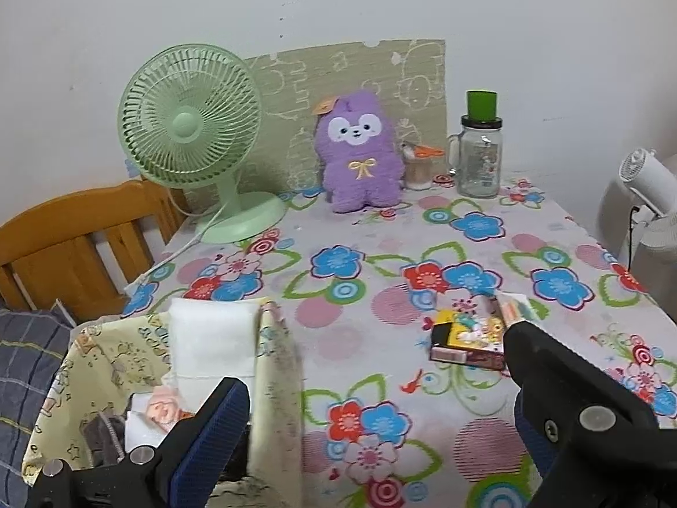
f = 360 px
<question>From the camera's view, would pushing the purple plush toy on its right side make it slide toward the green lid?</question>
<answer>no</answer>
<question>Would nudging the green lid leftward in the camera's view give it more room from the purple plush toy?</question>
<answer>no</answer>
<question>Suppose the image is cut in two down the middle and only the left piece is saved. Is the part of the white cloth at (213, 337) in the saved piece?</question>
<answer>yes</answer>
